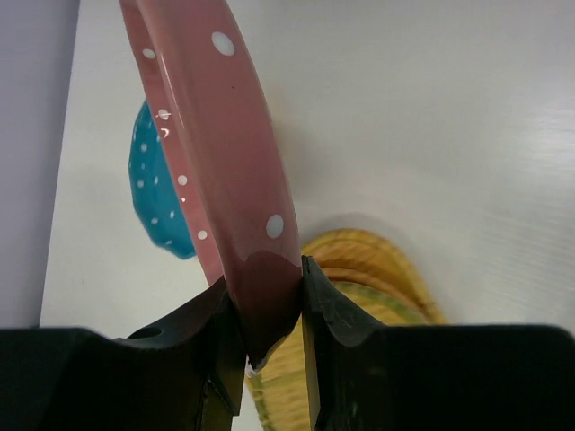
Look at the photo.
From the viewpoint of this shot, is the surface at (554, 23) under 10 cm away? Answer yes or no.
No
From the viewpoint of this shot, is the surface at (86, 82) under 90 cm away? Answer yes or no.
Yes
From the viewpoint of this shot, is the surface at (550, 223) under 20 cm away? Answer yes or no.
No
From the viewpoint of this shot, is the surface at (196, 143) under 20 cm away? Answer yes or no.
Yes
